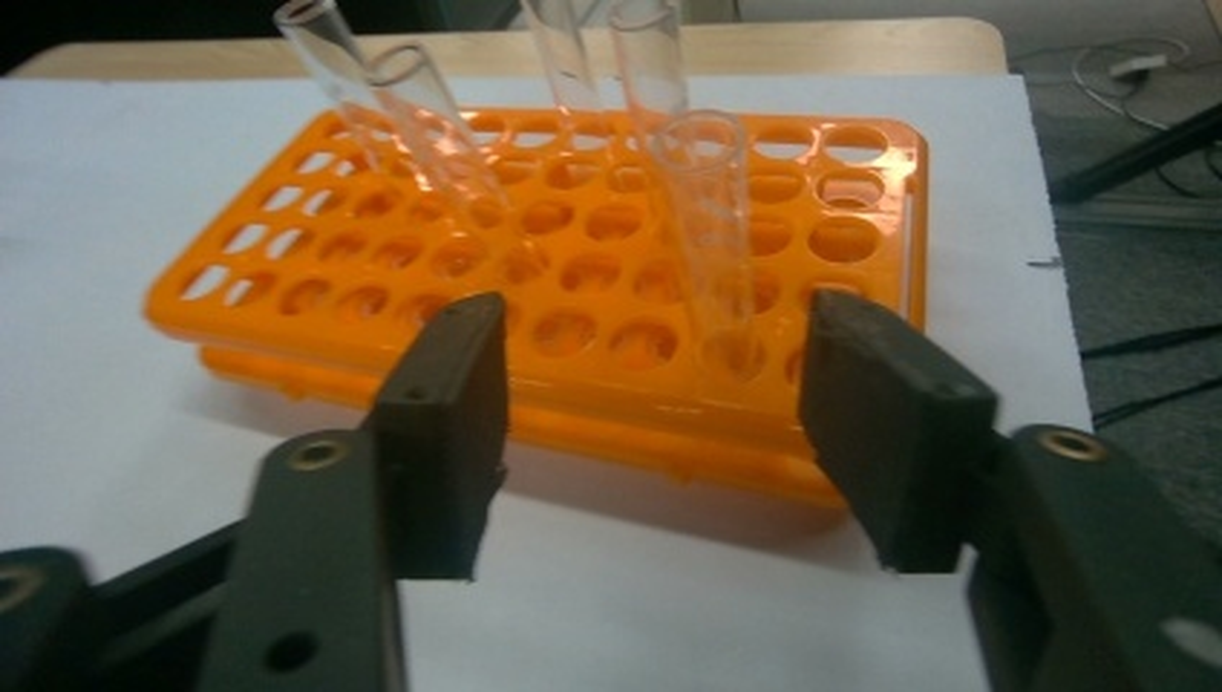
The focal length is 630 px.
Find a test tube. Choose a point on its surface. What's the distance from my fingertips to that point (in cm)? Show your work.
Where the fingertips would meet: pixel (659, 382), depth: about 11.2 cm
Test tube: pixel (664, 79), depth: about 14.2 cm
Forward = object depth - fingertip depth = 14.2 - 11.2 = 3.0 cm
Right of the fingertips: about 0.4 cm
Down from the fingertips: about -6.7 cm
Total distance = sqrt(forward^2 + right^2 + down^2) = sqrt(3.0^2 + 0.4^2 + (-6.7)^2) = 7.4 cm
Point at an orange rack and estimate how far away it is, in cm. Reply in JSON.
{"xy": [312, 281], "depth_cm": 20.4}
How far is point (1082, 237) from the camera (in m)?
1.125
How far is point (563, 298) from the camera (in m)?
0.177
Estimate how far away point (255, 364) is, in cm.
21.9
